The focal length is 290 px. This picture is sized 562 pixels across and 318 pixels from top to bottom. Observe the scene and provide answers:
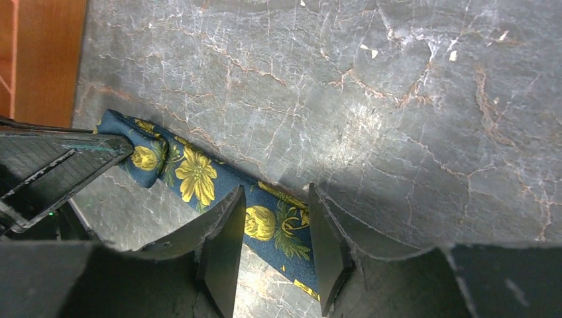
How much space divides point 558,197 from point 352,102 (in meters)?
0.084

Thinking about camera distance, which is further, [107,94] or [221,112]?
[107,94]

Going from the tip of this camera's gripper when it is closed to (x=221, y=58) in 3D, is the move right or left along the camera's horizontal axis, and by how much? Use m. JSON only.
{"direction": "left", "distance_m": 0.035}

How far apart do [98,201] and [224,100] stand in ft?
0.697

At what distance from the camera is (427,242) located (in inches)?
4.92

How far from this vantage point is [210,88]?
0.620ft

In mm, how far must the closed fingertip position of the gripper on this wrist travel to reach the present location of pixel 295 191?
15

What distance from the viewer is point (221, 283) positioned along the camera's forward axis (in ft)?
0.275

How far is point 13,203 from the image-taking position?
0.180 metres

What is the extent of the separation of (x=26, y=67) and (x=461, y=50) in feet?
1.127

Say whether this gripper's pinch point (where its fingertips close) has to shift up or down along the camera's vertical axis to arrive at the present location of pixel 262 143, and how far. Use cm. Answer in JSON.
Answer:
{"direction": "up", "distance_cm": 2.7}

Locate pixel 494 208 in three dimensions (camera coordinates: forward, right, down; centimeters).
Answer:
(11.0, 8.4, 1.9)

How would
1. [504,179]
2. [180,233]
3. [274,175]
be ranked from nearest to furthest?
1. [180,233]
2. [504,179]
3. [274,175]

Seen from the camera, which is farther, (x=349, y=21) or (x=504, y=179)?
(x=349, y=21)

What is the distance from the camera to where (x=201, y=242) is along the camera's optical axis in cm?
7.8

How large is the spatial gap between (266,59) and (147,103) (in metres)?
0.122

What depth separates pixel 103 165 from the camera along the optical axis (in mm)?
207

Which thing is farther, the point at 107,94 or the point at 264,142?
the point at 107,94

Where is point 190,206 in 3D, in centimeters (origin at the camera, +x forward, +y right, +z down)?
(19.6, -6.1, 3.2)

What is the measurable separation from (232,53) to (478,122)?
0.134 m

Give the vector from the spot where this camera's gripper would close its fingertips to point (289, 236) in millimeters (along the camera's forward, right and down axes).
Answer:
(3, 7, 24)

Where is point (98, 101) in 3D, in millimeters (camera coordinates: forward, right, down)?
(277, -177, -57)

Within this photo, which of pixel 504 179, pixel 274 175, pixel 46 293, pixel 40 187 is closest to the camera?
pixel 46 293

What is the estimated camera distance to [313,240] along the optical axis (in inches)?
4.75

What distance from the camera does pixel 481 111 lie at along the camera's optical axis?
0.109 m

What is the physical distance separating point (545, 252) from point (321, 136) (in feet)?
0.385

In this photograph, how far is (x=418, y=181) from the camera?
0.124m
